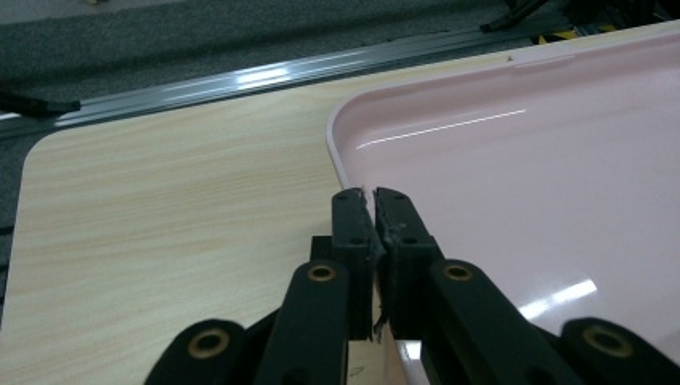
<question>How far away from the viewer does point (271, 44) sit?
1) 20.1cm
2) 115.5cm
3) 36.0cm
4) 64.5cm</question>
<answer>2</answer>
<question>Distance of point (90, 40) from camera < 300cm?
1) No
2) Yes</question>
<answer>2</answer>
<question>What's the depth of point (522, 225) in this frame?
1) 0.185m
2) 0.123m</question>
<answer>1</answer>
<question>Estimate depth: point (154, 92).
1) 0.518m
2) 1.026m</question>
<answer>2</answer>
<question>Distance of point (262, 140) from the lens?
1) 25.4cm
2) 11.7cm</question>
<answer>1</answer>
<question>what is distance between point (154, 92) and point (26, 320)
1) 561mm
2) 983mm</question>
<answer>2</answer>
